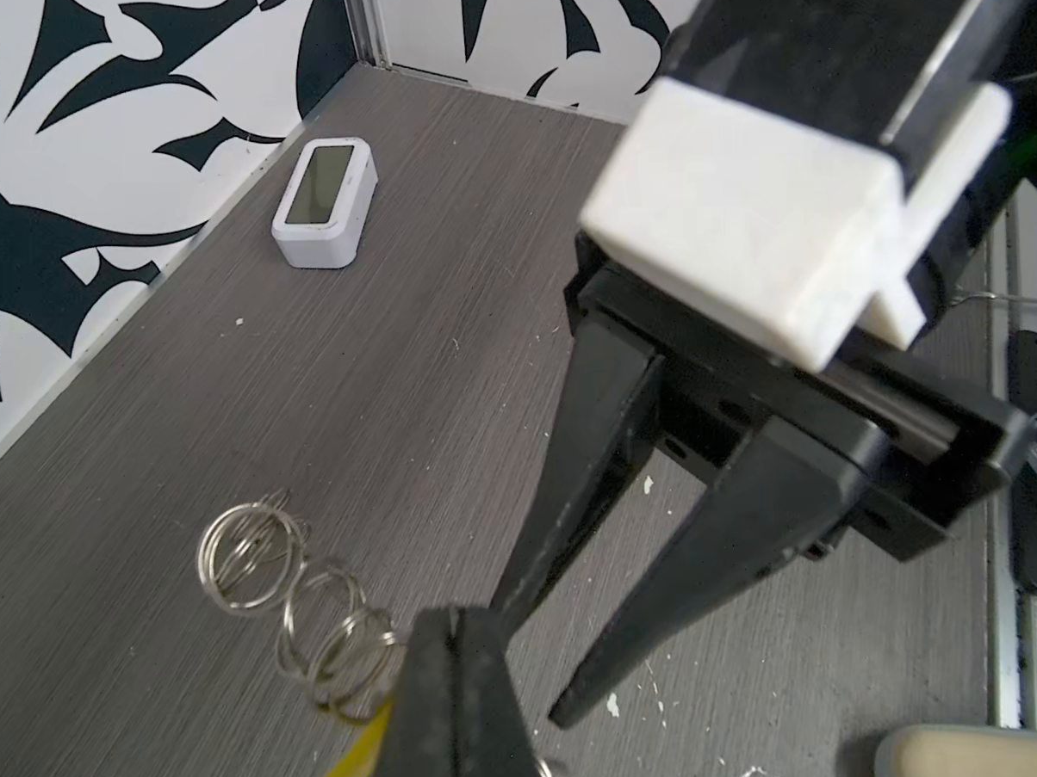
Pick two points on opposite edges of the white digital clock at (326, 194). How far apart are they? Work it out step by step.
True span ≈ 14.2 cm
Edge pixels: (306, 267), (342, 138)
Apparent span = √((342 − 306)² + (267 − 138)²) = 134 px
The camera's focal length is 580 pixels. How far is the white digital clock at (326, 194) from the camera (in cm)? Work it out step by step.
Distance = focal length × true span / apparent span = 580 × 14.2 / 134 = 61.5 cm
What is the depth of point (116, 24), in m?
0.52
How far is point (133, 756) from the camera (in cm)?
36.4
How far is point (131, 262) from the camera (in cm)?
60.0
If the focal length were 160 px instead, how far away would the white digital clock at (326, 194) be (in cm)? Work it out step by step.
Distance = focal length × true span / apparent span = 160 × 14.2 / 134 = 17.0 cm
